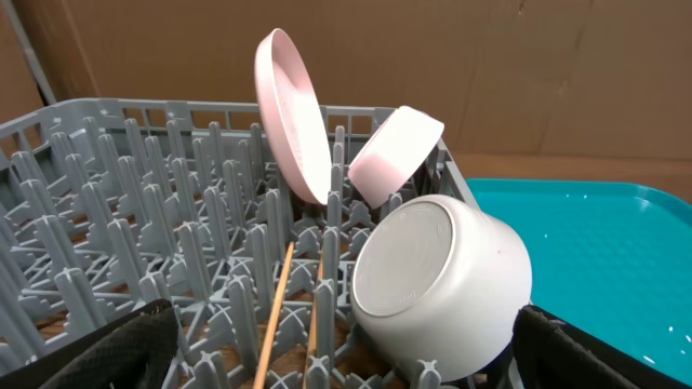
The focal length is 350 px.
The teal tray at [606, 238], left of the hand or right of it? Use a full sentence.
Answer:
To reach the teal tray at [606, 238], the hand has to go right.
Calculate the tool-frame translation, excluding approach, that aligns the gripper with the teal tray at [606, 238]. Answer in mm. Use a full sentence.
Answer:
The in-plane displacement from the gripper axis to the teal tray at [606, 238] amounts to 287 mm to the right and 140 mm down.
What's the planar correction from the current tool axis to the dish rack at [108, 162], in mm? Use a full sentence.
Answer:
The alignment correction needed for the dish rack at [108, 162] in the tool frame is 292 mm to the left and 80 mm down.
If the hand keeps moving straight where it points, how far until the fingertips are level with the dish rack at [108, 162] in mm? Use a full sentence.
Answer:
Along where the gripper points, the separation between its tips and the dish rack at [108, 162] is 330 mm.
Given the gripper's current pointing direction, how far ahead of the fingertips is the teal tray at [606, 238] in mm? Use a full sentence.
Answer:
Measured along the approach axis, the fingertips are short of the teal tray at [606, 238] by 255 mm.
